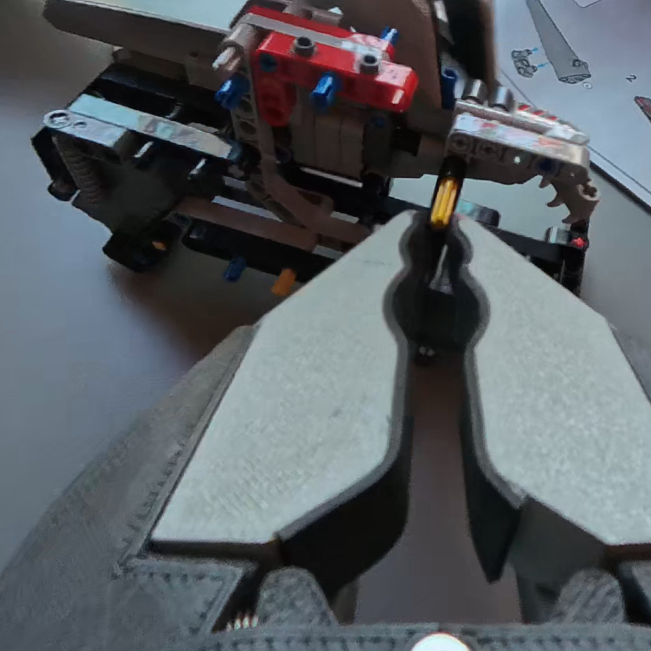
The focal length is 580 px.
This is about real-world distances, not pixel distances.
the spot at pixel [637, 468] ↔ the spot at pixel [427, 373] distance:
12.4 centimeters.
the spot at pixel [637, 468] camera distance:
6.8 centimeters.
lens-to-spot at pixel [429, 337] distance:
17.7 centimeters.
